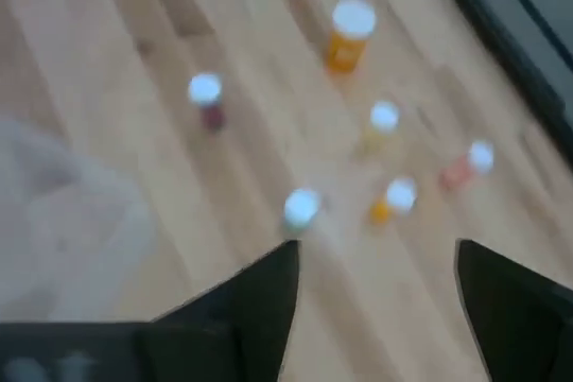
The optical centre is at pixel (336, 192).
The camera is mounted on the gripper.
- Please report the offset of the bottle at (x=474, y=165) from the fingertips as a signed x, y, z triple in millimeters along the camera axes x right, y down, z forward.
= 122, -45, 226
